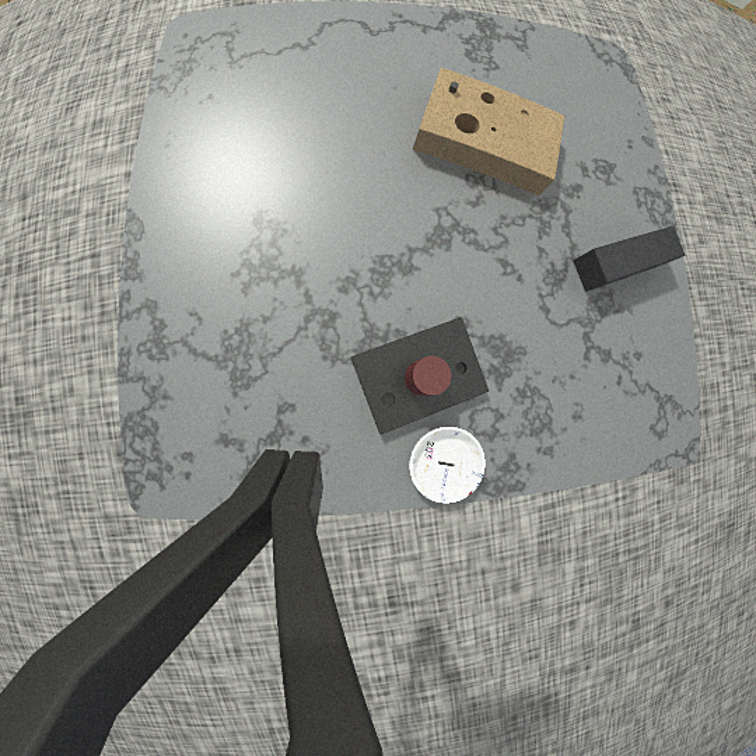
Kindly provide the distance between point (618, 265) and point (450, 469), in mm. 194 millimeters
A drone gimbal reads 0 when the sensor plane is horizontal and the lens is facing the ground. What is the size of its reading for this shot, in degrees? 6 deg
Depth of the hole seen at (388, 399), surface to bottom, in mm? 5 millimeters
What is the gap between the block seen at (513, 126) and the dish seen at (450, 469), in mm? 194 millimeters
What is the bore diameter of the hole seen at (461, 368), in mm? 8 millimeters
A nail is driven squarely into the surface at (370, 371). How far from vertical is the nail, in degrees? 0 deg
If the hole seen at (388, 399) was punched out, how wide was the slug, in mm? 9 millimeters
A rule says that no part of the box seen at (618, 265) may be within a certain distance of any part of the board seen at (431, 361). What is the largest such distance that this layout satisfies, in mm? 108 millimeters
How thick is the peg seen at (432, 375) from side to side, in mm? 23 millimeters
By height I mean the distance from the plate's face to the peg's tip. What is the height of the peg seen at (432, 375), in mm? 33 millimeters
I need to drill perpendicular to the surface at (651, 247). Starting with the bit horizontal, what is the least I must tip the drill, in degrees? 90 deg
